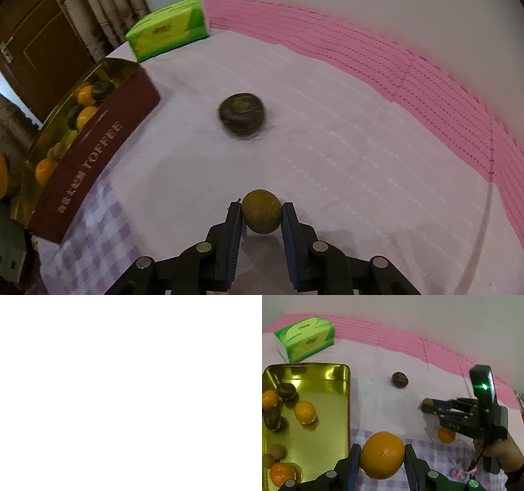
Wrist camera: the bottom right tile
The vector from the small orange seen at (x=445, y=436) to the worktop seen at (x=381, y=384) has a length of 0.174 m.
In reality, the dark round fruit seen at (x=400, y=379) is 0.040 m wide.
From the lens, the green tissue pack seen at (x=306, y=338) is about 0.243 m away.
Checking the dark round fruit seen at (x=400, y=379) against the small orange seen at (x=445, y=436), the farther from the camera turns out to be the dark round fruit.
